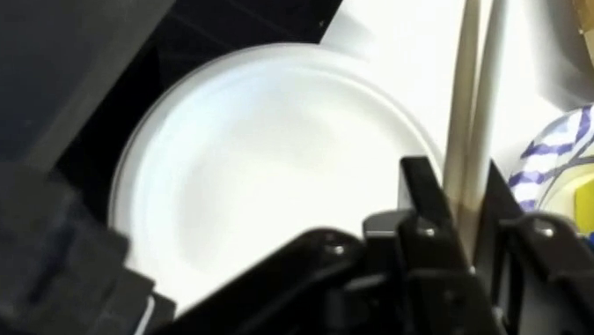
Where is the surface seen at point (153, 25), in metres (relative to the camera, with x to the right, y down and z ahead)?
(-0.033, -0.033, 0.149)

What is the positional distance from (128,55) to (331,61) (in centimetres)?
15.1

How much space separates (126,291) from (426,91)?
193 millimetres

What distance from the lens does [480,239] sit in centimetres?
14.8

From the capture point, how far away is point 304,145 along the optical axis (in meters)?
0.288

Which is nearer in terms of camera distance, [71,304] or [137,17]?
[71,304]

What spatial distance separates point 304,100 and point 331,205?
49 mm

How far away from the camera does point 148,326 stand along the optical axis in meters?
0.184

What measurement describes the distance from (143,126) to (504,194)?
16.5 centimetres

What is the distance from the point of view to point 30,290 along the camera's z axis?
8.0 centimetres

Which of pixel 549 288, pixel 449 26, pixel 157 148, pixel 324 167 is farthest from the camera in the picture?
pixel 449 26

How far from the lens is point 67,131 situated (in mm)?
138

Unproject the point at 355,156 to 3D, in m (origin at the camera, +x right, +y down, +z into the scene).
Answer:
(0.026, -0.005, 0.289)

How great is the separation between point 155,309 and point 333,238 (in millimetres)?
85

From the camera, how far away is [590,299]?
0.318ft

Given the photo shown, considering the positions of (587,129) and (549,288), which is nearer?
(549,288)

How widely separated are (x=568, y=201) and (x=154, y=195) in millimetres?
192

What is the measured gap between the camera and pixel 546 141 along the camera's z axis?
28.1cm

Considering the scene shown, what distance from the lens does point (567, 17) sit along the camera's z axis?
0.326 meters

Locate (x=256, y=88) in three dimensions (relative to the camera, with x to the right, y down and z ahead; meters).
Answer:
(-0.018, -0.035, 0.282)

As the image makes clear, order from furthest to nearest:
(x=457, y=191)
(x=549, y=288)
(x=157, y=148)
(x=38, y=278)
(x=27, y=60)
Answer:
(x=157, y=148) → (x=457, y=191) → (x=27, y=60) → (x=549, y=288) → (x=38, y=278)

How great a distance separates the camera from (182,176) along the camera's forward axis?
27.2 centimetres

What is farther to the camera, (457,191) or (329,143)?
(329,143)
